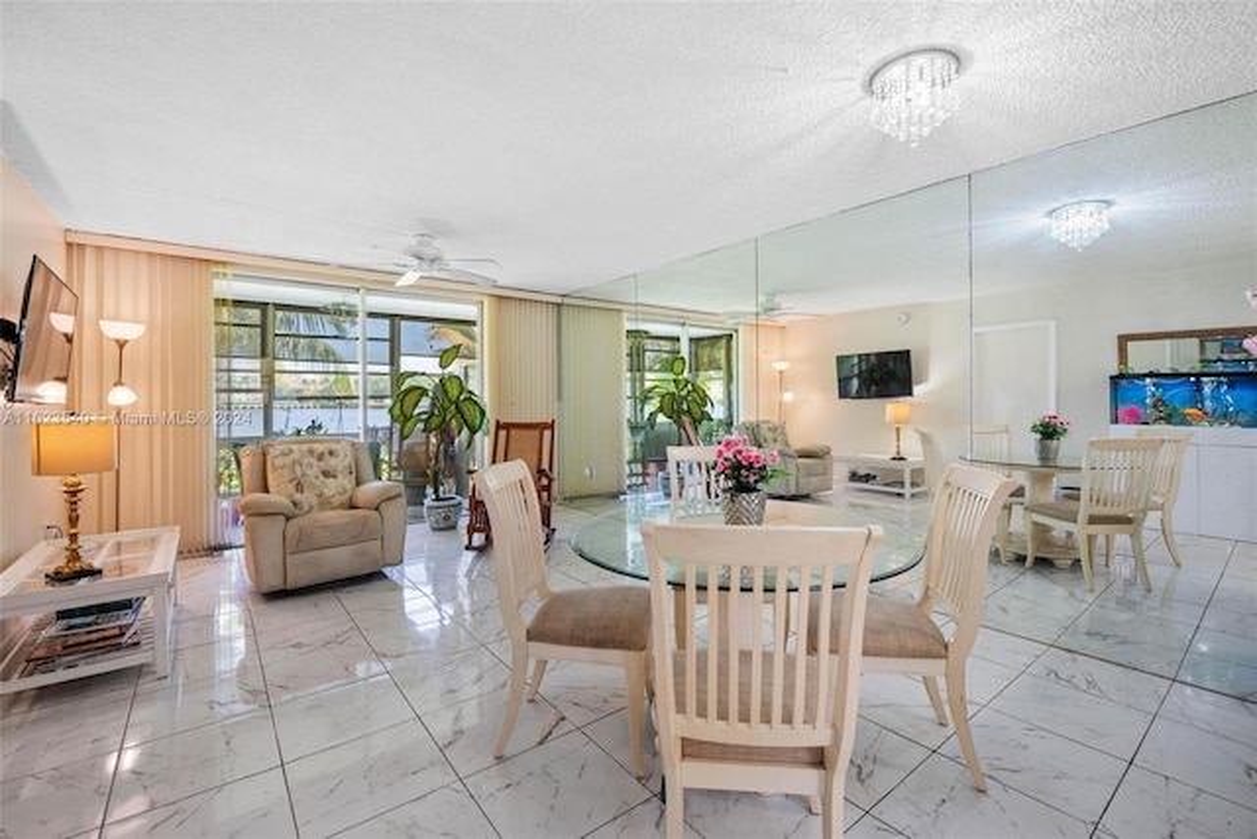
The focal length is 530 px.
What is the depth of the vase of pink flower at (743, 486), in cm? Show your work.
Endpoints: (741, 436), (741, 525)
Actual size: about 34.4 cm
Size in pixels = 525 - 436 = 89 px
Depth = focal length * actual size / size in pixels = 530 * 34.4 / 89 = 204.9 cm
